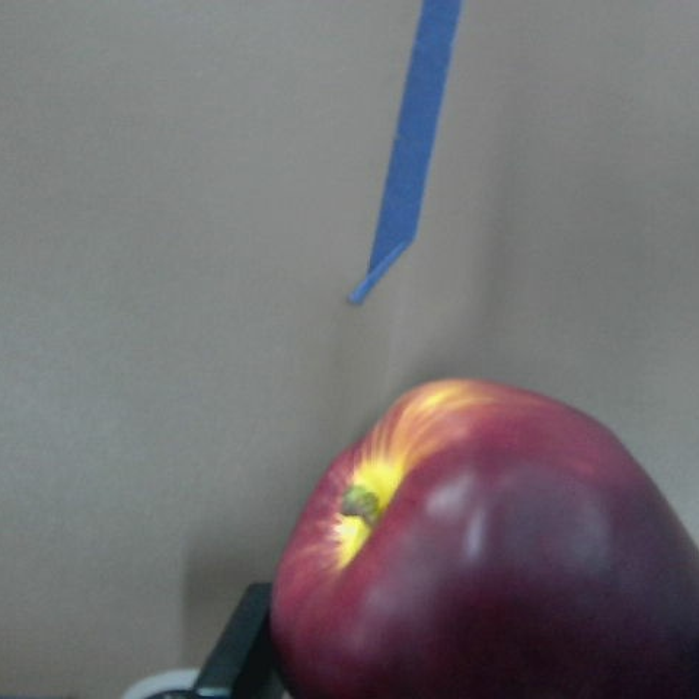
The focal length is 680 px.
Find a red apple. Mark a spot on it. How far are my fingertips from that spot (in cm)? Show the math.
Where the fingertips would meet: pixel (491, 594), depth ≈ 16.0 cm
Red apple: pixel (485, 552), depth ≈ 11.3 cm
Forward = object depth − fingertip depth = 11.3 − 16.0 = -4.7 cm
Right of the fingertips ≈ -0.5 cm
Down from the fingertips ≈ -2.4 cm
Total distance = √(forward² + right² + down²) = √((-4.7)² + (-0.5)² + (-2.4)²) = 5.3 cm
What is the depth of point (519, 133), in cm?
17.2
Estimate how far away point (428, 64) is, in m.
0.165
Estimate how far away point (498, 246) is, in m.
0.170
